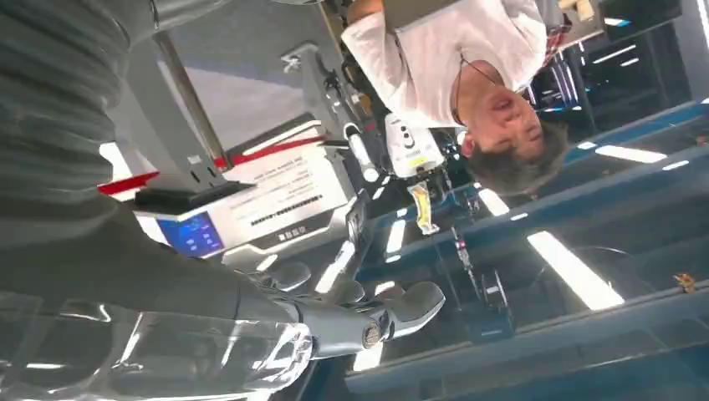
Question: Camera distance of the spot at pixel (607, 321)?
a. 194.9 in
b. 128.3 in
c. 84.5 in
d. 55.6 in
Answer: c. 84.5 in

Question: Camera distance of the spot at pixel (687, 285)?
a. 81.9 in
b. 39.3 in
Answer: a. 81.9 in

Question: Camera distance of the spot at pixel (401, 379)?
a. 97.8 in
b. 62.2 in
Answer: a. 97.8 in

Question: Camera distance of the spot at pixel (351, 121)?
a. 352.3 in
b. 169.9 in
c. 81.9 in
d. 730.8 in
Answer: c. 81.9 in

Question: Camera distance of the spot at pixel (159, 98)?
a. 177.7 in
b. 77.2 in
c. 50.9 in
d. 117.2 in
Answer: c. 50.9 in

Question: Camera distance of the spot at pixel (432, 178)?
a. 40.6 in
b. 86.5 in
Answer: b. 86.5 in

